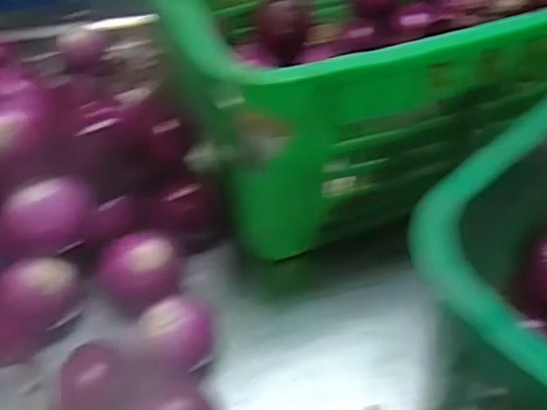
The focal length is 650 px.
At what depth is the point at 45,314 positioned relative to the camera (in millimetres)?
664

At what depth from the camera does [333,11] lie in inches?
34.97

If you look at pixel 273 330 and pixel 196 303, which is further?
pixel 273 330

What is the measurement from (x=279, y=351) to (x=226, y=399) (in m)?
0.07

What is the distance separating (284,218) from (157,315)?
0.508 ft

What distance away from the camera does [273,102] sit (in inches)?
21.60

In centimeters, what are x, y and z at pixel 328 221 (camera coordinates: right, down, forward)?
(5.8, 1.6, 67.6)

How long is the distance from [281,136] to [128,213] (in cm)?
21.5

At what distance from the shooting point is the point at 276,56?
90.2 cm

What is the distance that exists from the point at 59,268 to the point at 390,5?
55.2 centimetres

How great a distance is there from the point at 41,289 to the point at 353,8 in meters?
0.54

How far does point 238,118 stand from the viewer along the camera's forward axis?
56.0 centimetres

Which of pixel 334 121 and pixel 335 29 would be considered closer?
pixel 334 121

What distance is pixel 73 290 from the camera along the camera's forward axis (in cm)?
68.3

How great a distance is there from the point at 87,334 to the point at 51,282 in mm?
62

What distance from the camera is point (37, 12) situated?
2.11 m

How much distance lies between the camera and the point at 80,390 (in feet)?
2.01

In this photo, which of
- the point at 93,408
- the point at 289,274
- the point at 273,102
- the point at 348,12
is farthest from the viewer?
the point at 348,12

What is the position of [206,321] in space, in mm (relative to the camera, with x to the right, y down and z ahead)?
(-64, 113, 656)

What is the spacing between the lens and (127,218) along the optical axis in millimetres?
707

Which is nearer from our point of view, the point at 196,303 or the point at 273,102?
the point at 273,102

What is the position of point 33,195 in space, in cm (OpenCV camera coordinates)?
(-22.9, -1.0, 64.4)

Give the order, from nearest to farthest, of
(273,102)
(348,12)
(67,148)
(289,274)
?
(273,102), (67,148), (289,274), (348,12)
